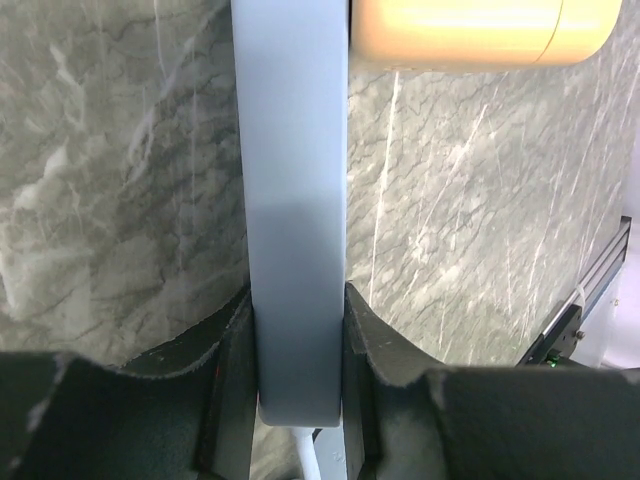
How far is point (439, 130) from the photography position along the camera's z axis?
0.205 meters

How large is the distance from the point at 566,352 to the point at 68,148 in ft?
1.726

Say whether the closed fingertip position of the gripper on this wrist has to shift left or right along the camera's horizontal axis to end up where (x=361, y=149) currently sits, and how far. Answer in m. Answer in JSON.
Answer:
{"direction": "right", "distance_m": 0.025}

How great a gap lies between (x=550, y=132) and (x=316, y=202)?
0.901 feet

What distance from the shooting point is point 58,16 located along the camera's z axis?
0.094 m

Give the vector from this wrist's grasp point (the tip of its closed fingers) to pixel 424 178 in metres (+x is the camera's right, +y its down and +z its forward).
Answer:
(0.062, -0.052, 0.058)

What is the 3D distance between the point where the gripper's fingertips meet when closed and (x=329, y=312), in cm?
3.6

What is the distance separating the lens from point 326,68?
93 mm

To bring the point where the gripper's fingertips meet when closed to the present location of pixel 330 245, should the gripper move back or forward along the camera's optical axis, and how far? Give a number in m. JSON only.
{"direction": "back", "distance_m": 0.041}

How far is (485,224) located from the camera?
0.265 metres

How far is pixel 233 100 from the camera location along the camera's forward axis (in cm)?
12.8

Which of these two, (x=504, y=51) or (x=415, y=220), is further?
(x=415, y=220)

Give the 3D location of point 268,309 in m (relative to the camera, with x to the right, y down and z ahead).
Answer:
(-0.014, 0.019, 0.113)

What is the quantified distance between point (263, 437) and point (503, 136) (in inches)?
9.90

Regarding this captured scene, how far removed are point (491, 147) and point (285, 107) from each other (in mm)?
191

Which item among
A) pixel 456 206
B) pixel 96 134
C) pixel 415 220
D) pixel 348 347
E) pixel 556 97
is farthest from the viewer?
pixel 556 97

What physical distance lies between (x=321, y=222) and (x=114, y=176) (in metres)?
0.061

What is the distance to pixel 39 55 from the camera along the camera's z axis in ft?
0.308

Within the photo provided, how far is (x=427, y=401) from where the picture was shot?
0.032 meters

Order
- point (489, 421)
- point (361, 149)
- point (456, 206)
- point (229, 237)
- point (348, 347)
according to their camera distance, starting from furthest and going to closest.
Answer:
point (456, 206)
point (361, 149)
point (229, 237)
point (348, 347)
point (489, 421)

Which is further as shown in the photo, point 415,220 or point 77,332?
point 415,220

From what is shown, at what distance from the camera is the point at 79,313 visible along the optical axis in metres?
0.114

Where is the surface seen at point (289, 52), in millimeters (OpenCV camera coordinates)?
(-7, -45, 91)

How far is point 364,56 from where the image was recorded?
0.100 m

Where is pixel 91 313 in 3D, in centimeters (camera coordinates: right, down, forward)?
(-6.8, 2.1, 11.6)

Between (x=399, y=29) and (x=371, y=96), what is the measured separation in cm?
7.6

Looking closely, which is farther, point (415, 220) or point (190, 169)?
point (415, 220)
